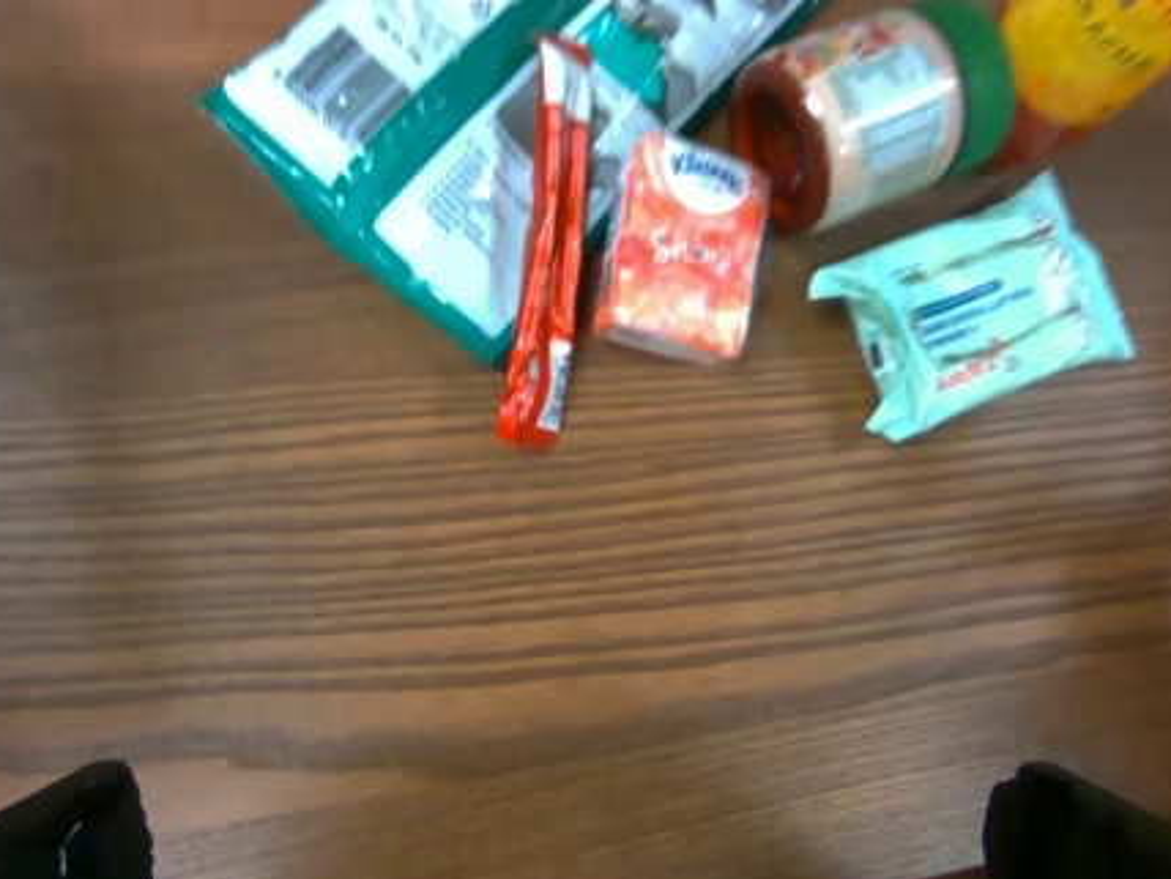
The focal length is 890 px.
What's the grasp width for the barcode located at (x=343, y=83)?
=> around 3.6 cm
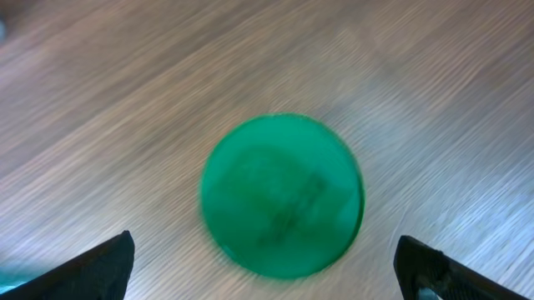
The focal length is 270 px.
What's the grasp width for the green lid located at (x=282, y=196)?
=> around 11.5 cm
